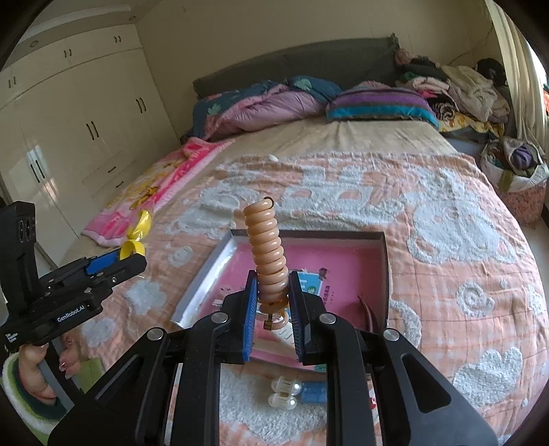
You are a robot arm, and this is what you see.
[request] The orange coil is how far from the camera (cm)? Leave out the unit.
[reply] 11.2
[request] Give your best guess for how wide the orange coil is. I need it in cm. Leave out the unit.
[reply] 1.6
